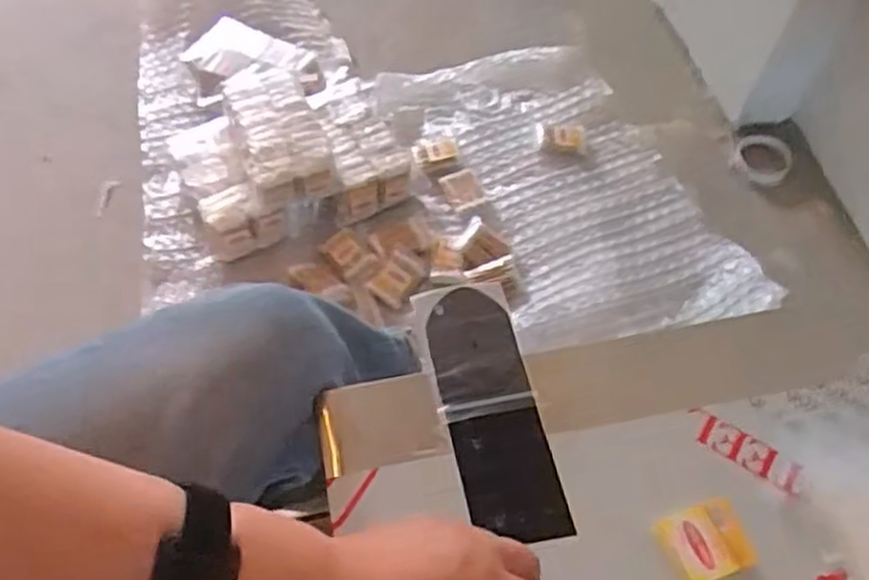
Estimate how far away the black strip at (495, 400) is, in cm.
50.6
